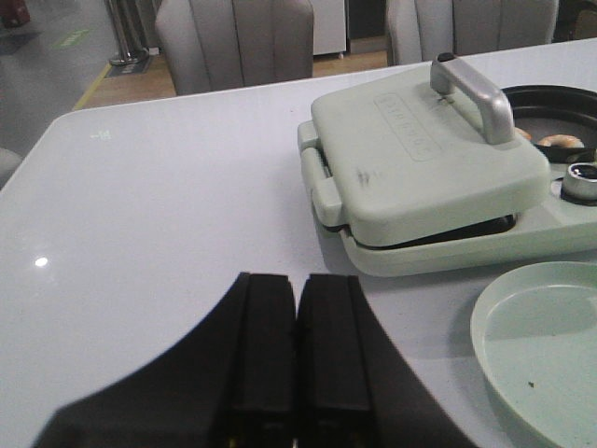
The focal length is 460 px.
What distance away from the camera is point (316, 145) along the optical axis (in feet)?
1.64

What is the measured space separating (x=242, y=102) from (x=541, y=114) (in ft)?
1.61

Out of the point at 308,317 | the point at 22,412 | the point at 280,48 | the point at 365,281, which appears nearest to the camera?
the point at 308,317

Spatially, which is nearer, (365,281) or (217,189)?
(365,281)

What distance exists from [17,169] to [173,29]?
87.6 cm

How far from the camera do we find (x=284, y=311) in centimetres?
9.9

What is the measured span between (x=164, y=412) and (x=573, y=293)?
414mm

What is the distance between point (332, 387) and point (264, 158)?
0.59 metres

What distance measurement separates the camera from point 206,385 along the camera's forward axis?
71 millimetres

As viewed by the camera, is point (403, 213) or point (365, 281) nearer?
point (403, 213)

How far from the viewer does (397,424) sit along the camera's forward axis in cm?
6.8

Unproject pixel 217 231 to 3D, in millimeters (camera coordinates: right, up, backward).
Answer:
(-93, -33, -521)

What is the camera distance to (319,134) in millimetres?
495

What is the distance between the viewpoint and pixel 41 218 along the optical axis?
57.9 centimetres

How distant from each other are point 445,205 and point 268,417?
31.4 centimetres

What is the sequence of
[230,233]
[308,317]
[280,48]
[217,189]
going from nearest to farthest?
[308,317] → [230,233] → [217,189] → [280,48]

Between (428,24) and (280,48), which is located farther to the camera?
(280,48)

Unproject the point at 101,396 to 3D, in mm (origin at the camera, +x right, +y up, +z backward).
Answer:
(-29, -28, -67)

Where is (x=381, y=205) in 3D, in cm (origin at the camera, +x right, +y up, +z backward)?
(6.6, -0.2, -36.7)

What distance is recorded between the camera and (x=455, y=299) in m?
0.40

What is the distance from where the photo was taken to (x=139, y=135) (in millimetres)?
758

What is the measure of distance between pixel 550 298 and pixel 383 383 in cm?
37.3

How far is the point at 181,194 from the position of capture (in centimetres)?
59.7
